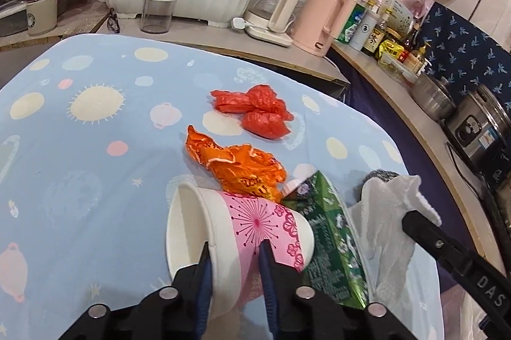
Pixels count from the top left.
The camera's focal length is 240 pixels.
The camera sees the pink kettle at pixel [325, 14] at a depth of 54.5cm.
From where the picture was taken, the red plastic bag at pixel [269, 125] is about 24.9cm away.
